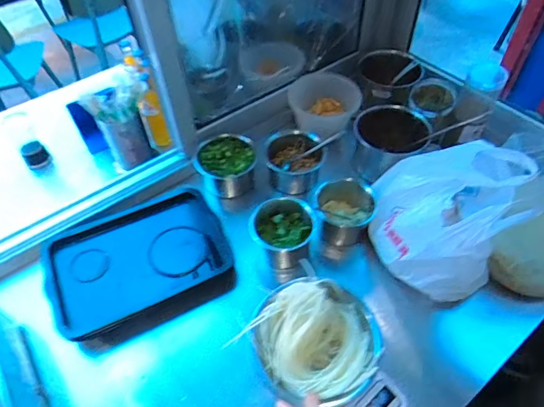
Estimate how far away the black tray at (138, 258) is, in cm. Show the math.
Edge pixels: (51, 303), (225, 235)
Actual size ≈ 35.8 cm
Apparent size = √((225 - 51)² + (303 - 235)²) = 187 px
Focal length ≈ 400 px
Distance = focal length · actual size / apparent size = 400 · 35.8 / 187 = 76.6 cm
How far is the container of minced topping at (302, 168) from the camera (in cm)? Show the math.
Edge pixels: (295, 129), (295, 195)
Actual size ≈ 14.6 cm
Apparent size = 195 - 129 = 66 px
Distance = focal length · actual size / apparent size = 400 · 14.6 / 66 = 88.5 cm
